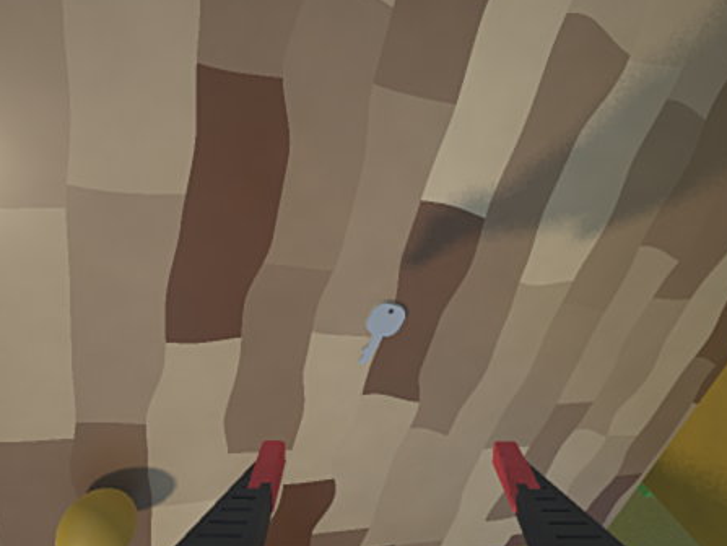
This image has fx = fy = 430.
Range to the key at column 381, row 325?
27.6 centimeters.

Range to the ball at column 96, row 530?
25.4 centimeters.

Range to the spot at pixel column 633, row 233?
30.0 centimeters.

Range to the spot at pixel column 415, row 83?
21.1 centimeters.

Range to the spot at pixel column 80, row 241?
20.6 centimeters.

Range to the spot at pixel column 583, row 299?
31.9 centimeters.

